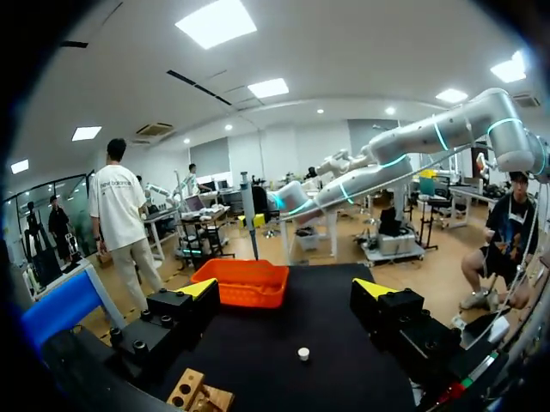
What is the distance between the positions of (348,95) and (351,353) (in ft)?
13.32

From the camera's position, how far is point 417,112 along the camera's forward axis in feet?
10.61

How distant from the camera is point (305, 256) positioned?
2.39 metres

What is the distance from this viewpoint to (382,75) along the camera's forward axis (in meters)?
2.00

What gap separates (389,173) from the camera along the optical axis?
471 mm

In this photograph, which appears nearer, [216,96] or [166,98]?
[166,98]

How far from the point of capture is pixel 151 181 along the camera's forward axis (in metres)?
4.18

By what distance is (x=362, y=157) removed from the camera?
1.46 meters

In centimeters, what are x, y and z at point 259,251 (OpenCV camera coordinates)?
(-37.0, 56.6, 271.7)

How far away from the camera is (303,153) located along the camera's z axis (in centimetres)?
504.8

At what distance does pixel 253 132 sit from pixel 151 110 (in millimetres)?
3395

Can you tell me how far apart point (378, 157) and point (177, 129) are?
4651mm

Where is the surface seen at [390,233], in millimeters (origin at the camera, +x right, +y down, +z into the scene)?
(1290, 232, 1927)

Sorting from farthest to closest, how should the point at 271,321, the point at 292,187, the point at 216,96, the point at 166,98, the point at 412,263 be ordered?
the point at 216,96 > the point at 166,98 > the point at 412,263 > the point at 292,187 > the point at 271,321

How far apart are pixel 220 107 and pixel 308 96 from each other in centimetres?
180.0

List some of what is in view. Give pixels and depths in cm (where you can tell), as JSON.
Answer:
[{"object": "orange bin", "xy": [246, 287], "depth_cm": 44.8}, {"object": "wooden rack", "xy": [200, 394]}, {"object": "pipette", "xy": [249, 215], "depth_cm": 44.4}, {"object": "small white stopper", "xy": [303, 353], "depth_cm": 28.9}]

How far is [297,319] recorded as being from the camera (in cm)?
42.1

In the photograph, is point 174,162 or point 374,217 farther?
point 174,162
